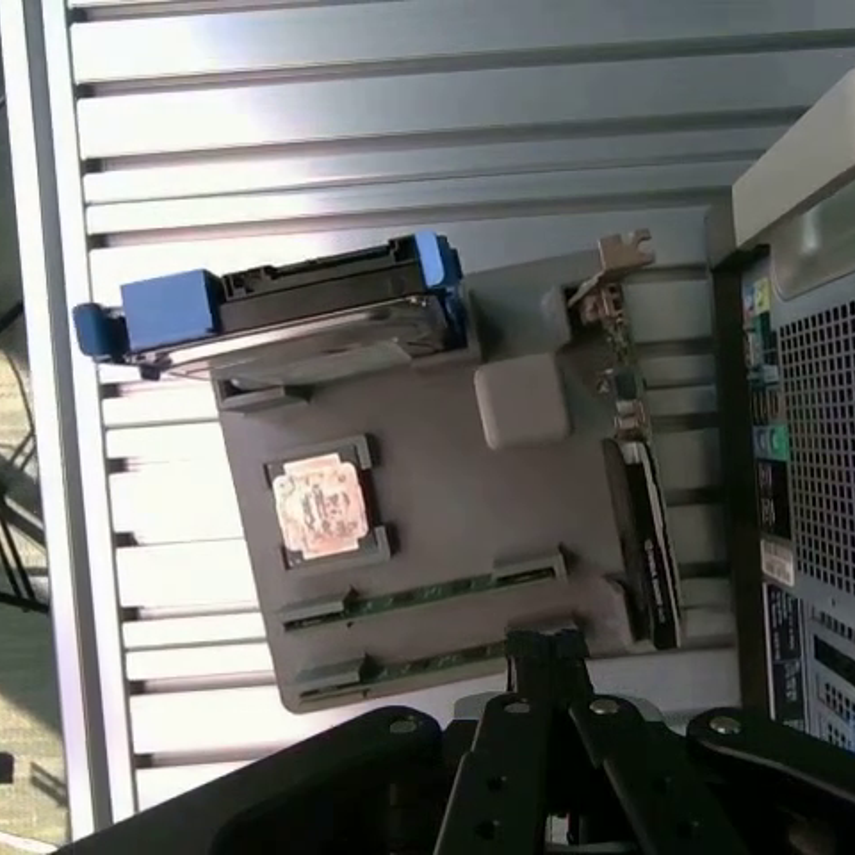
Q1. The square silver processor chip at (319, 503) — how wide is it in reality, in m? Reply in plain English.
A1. Around 0.045 m across.

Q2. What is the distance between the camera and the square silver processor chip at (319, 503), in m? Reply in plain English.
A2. Roughly 0.349 m from the viewpoint.

